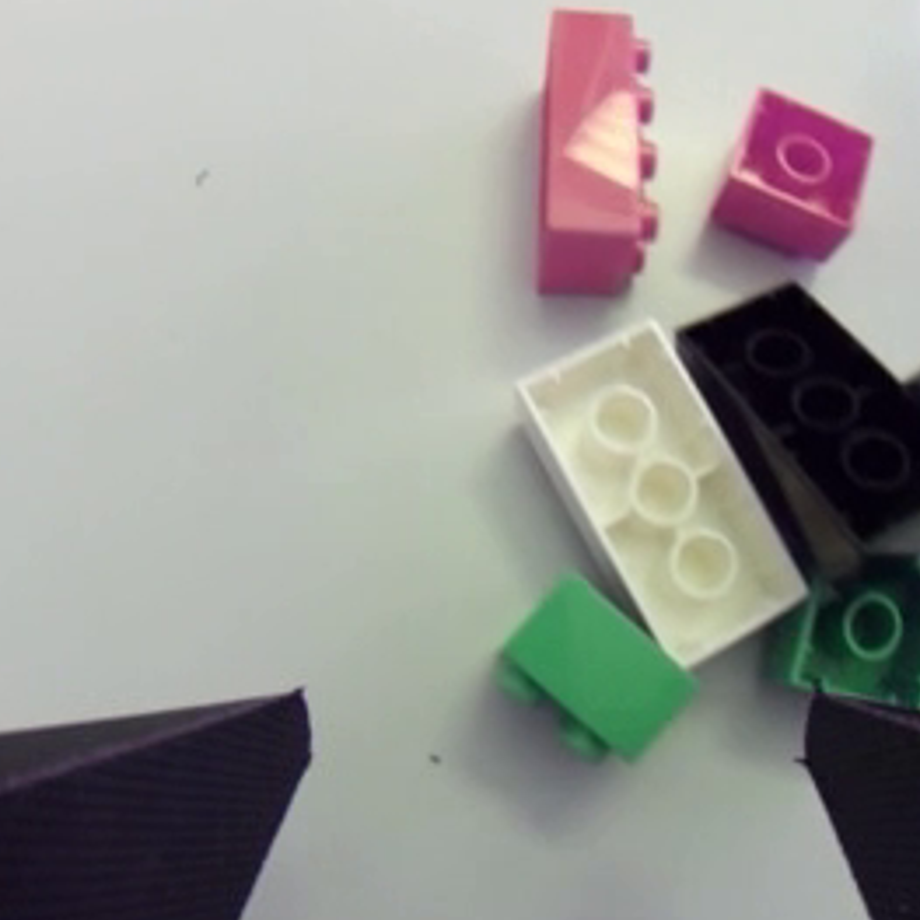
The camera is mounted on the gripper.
- What's the z-distance of the small red plastic brick at (785, 204) from the camera? Give it in inches. Number only.
= 6
